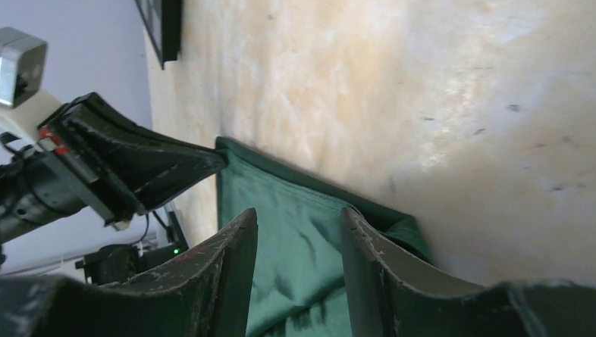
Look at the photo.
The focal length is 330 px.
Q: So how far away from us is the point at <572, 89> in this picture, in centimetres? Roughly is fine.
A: Estimated at 8 cm.
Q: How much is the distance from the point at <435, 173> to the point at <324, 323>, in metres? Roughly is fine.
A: About 0.12 m, straight-line.
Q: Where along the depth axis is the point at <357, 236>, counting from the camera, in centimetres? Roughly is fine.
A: It's about 11 cm away.
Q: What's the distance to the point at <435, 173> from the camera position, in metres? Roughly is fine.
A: 0.12 m or so.
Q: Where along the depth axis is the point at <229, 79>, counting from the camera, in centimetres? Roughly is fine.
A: It's roughly 27 cm from the lens.
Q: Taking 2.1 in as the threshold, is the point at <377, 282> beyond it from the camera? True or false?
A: true
